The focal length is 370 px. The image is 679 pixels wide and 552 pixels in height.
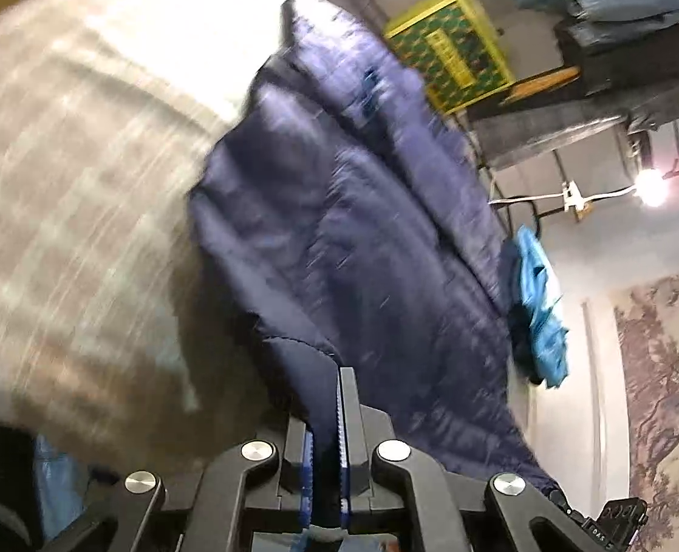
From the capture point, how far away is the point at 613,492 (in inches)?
35.06

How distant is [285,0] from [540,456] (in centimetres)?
158.7

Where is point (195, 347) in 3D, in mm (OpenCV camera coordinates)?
(-87, 43, 212)

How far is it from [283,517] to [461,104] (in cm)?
125.3

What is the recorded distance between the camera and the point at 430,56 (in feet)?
3.161

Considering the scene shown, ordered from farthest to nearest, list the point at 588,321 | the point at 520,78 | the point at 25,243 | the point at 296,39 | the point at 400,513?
the point at 588,321, the point at 520,78, the point at 296,39, the point at 25,243, the point at 400,513

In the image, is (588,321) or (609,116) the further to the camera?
(588,321)

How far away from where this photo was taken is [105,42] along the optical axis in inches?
8.25

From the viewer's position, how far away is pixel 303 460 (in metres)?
0.077

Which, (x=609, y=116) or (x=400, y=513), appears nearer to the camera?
(x=400, y=513)

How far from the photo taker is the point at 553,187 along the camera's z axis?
1.722 meters

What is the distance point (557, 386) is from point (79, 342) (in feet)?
2.890

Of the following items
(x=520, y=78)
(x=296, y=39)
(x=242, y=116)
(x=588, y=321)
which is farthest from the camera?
(x=588, y=321)

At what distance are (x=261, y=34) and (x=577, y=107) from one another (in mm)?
960

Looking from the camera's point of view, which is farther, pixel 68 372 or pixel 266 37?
pixel 266 37

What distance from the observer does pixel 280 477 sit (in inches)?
2.92

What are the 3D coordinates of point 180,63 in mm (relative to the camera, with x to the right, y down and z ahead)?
(-133, -182, 261)

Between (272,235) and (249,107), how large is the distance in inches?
5.40

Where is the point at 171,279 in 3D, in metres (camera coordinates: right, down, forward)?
(-0.102, 0.002, 0.213)

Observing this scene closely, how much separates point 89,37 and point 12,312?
218 mm

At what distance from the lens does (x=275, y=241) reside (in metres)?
0.259

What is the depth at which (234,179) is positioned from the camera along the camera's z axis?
24.1 cm

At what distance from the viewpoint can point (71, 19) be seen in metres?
0.186
